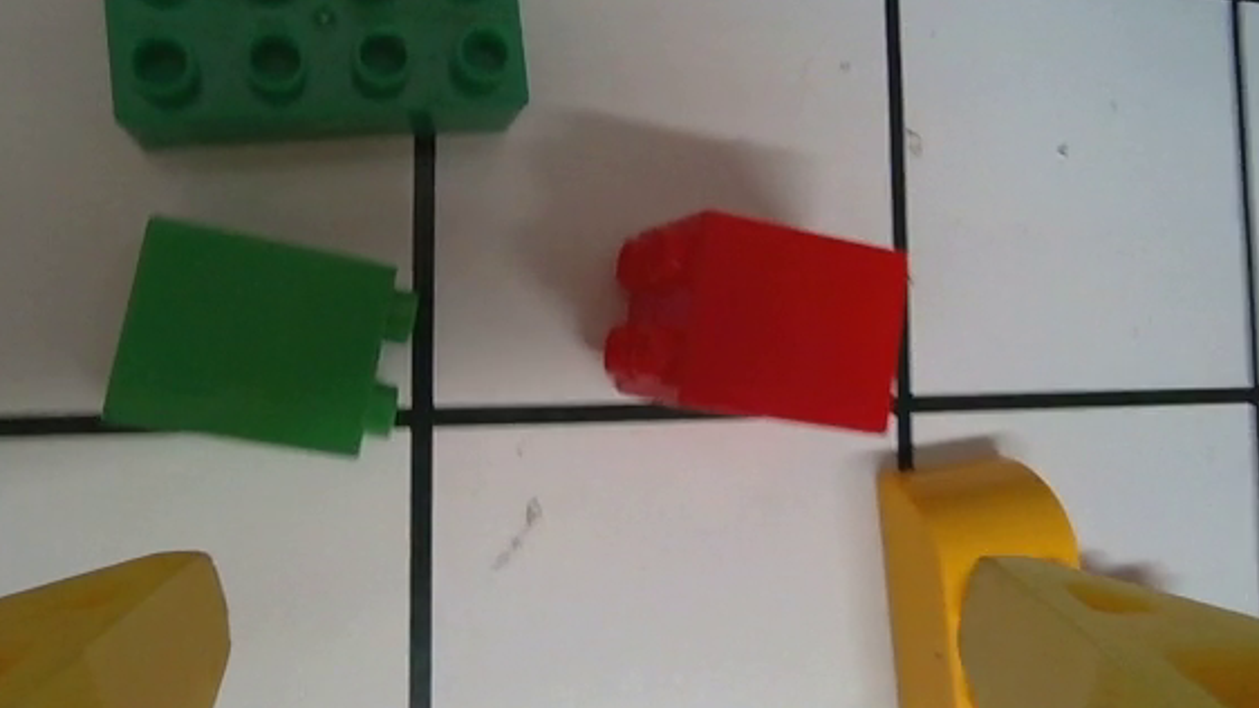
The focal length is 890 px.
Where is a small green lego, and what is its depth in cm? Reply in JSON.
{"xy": [254, 334], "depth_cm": 13.7}
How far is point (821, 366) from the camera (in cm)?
14.5
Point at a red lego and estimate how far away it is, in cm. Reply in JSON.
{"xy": [765, 321], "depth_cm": 14.3}
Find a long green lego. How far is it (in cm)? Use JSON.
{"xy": [310, 30], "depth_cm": 13.8}
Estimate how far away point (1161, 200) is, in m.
0.208
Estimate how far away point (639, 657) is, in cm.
16.5
